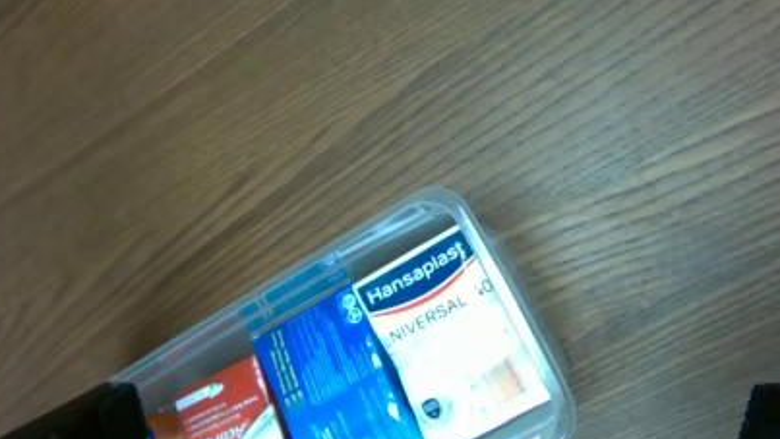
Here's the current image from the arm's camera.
Q: what's the side-to-side gap from the fingers to the red box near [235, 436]
In centimeters, please. Leave out the unit. Count right as positive.
A: -12.7
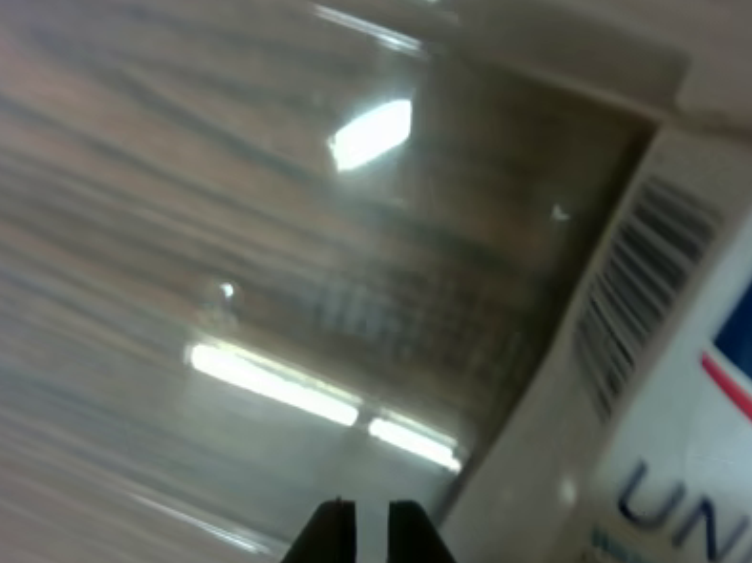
Q: what's the side-to-side gap from the fingers to the white Hansaplast box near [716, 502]
In centimeters, please. Leave out the unit. Count right as positive.
A: +4.4
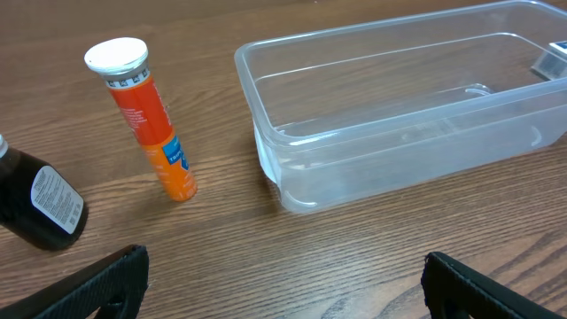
Q: what's the side-to-side gap from the fingers to the dark bottle
In centimeters, please. Leave out the unit. Use signs: + is right.
A: -17.3
